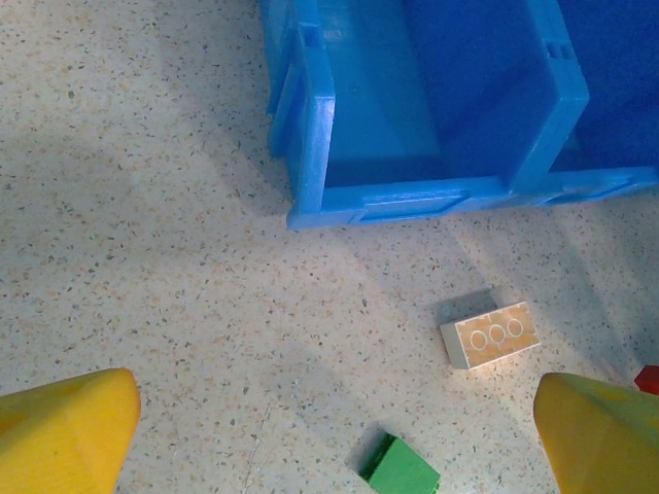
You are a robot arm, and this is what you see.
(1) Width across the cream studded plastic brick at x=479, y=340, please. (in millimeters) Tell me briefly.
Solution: 30 mm, roughly.
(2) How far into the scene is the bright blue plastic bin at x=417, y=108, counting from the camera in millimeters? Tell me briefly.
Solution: 325 mm, roughly.
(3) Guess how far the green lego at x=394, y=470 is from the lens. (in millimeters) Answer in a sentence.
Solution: That's 239 mm.
